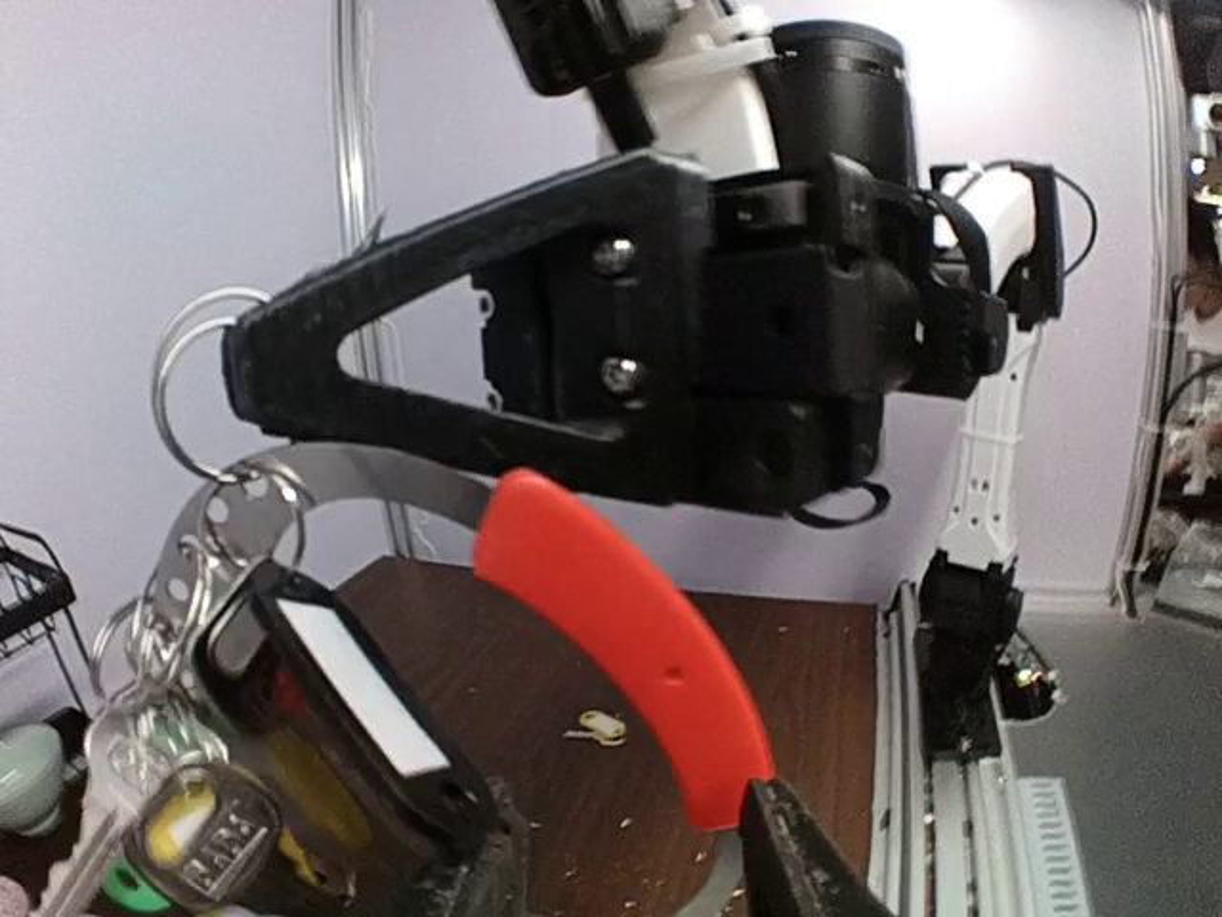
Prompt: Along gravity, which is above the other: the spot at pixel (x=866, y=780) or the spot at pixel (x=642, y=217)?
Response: the spot at pixel (x=642, y=217)

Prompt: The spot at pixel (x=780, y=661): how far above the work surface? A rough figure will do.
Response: ~0mm

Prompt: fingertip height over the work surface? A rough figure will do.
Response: ~300mm

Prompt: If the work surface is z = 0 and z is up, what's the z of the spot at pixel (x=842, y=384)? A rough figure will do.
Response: ~358mm

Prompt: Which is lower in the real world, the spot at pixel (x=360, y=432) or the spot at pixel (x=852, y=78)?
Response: the spot at pixel (x=360, y=432)

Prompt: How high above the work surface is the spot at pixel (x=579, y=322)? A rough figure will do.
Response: ~371mm

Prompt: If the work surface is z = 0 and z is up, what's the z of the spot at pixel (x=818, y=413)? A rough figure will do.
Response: ~353mm

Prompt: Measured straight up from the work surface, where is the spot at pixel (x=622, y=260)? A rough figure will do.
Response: ~381mm

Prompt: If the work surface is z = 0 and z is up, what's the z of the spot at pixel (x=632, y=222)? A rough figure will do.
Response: ~388mm

